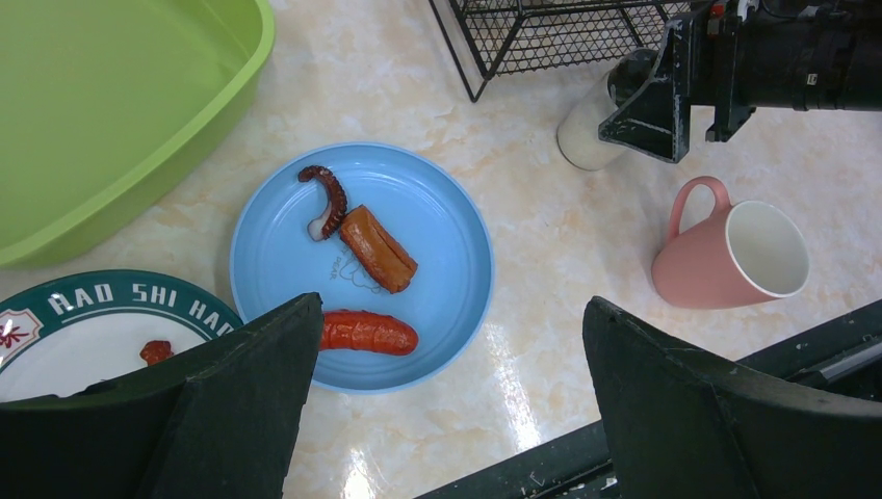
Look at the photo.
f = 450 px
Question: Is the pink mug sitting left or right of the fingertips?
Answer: right

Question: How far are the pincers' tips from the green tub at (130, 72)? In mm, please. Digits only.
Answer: 373

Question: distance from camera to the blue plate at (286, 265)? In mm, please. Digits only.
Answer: 345

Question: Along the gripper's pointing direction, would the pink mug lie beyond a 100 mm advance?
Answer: Yes.

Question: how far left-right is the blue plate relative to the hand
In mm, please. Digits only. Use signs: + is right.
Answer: -125

